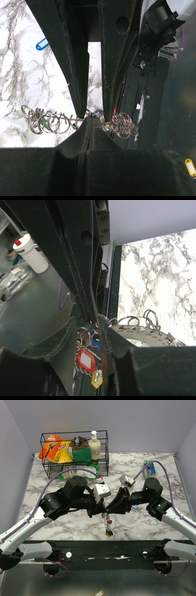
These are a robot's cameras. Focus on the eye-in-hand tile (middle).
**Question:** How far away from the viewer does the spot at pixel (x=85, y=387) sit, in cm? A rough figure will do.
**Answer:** 40 cm

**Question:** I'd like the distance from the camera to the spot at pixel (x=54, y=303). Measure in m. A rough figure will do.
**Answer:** 0.62 m

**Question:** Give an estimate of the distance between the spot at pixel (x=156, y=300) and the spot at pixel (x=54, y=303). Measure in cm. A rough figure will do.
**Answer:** 37 cm

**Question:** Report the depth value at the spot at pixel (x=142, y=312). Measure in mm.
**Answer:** 470 mm

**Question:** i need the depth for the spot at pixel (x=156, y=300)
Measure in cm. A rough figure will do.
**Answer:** 48 cm

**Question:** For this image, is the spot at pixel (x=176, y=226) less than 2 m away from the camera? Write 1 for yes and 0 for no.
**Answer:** 1

